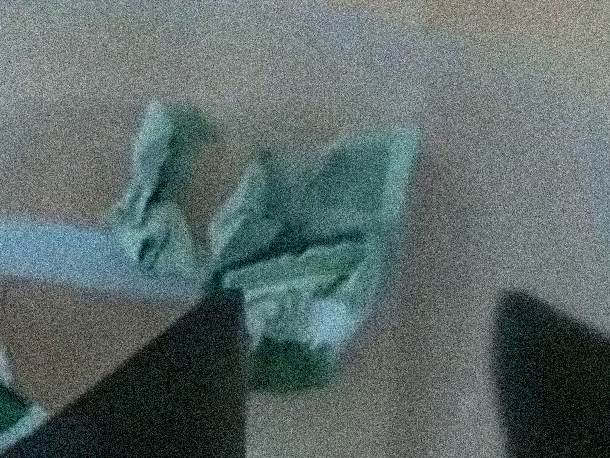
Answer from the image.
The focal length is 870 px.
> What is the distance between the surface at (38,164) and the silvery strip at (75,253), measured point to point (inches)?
~0.9 inches
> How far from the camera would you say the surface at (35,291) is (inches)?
~7.5 inches
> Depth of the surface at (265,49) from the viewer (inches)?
~7.9 inches
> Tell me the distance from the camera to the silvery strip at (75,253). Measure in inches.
~7.5 inches
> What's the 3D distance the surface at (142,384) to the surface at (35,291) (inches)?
~4.8 inches
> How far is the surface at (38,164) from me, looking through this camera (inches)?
~7.6 inches
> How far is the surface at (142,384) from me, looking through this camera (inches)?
~3.1 inches
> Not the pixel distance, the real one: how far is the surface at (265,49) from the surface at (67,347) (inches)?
~3.2 inches
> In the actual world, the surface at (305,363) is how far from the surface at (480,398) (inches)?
~1.7 inches
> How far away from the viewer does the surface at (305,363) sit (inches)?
~7.5 inches
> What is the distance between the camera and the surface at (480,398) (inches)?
~7.8 inches
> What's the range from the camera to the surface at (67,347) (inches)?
~7.5 inches
